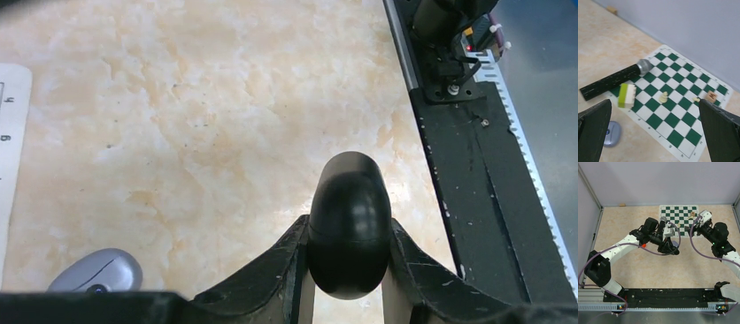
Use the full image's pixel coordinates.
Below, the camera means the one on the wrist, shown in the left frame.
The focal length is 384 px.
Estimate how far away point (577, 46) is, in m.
0.537
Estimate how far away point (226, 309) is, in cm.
6.6
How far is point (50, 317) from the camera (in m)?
0.034
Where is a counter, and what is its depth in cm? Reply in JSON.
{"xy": [213, 99], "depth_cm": 37.8}
